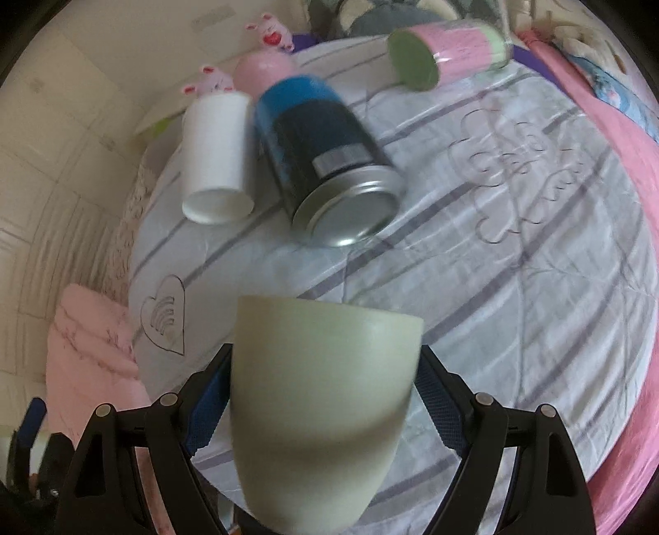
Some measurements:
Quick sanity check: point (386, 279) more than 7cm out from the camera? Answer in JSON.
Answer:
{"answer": true}
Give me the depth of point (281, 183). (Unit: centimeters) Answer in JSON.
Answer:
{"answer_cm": 12.1}
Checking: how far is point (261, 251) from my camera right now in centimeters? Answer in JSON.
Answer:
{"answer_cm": 16.2}
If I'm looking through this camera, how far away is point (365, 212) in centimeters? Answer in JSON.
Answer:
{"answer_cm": 11.9}
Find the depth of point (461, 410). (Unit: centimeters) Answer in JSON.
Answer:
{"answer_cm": 6.5}
